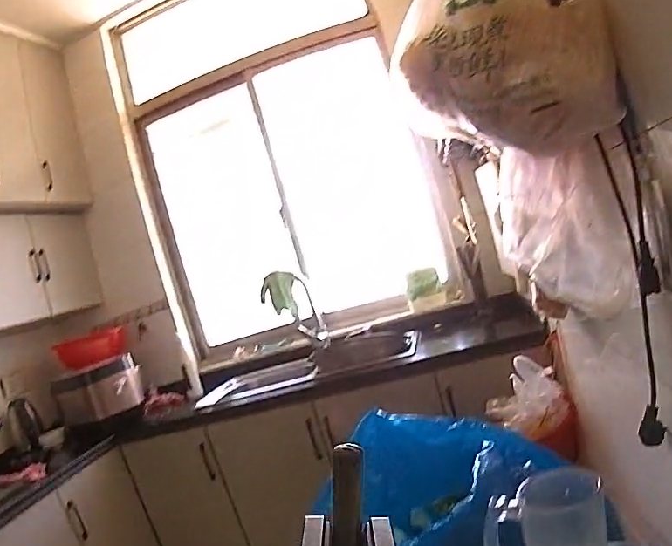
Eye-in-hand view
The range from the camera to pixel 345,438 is 1.52 m.
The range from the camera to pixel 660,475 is 0.62 m.
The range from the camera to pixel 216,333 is 2.29 m.
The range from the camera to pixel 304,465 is 1.54 m.
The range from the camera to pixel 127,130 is 2.23 m.
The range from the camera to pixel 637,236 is 0.55 m.
